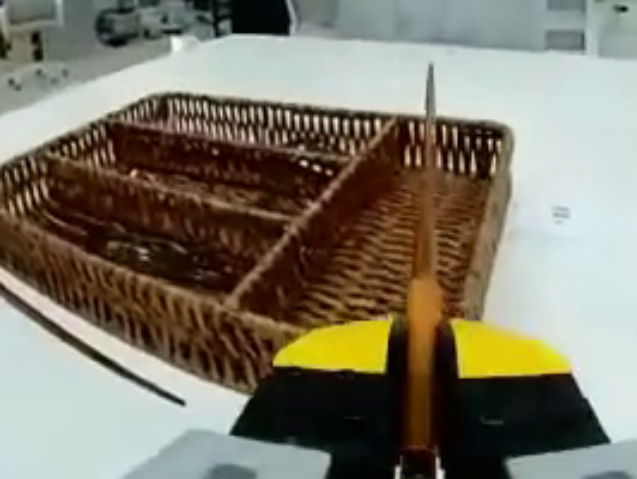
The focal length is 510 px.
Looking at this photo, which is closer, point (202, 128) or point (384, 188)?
point (384, 188)

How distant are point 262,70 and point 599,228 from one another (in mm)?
579

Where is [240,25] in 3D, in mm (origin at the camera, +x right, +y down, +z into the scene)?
(-747, -1865, 4206)

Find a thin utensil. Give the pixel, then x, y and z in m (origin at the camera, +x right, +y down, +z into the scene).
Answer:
(65, 334), at (-0.149, 0.065, 0.271)

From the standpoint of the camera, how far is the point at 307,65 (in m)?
0.779

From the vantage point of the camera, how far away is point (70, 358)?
0.255 meters

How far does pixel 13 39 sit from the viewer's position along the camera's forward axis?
3.760m

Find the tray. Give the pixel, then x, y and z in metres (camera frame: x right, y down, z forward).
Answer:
(101,231), at (-0.161, 0.003, 0.353)

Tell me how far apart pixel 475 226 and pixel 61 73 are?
4424mm

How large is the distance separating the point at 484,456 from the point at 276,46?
0.941 m

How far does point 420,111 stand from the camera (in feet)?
1.834

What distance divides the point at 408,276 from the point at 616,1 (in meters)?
2.484

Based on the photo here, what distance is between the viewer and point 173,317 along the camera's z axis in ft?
0.754

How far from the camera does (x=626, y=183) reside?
1.218 ft

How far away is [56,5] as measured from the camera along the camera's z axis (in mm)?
3779

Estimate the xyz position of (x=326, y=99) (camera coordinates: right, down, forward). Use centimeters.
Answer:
(0.9, -17.5, 61.8)

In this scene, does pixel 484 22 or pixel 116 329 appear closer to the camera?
pixel 116 329

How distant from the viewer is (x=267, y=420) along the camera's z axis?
0.082 meters

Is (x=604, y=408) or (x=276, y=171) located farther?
(x=276, y=171)
